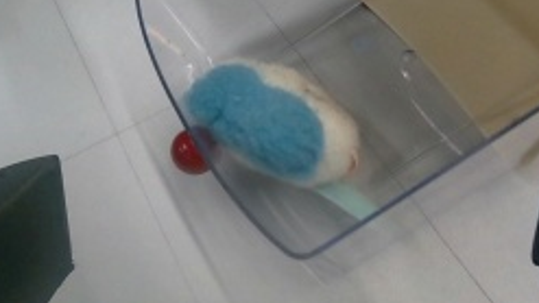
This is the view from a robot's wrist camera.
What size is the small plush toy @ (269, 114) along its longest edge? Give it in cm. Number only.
5.8
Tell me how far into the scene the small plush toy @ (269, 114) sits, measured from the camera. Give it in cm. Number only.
15.1
